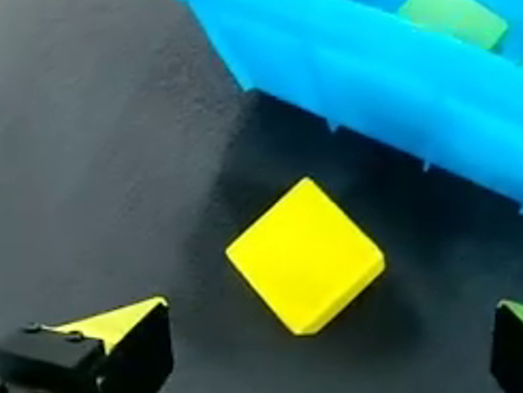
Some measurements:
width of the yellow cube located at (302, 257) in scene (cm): 3.1
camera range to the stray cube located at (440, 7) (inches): 5.1
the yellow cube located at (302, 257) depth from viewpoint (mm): 113
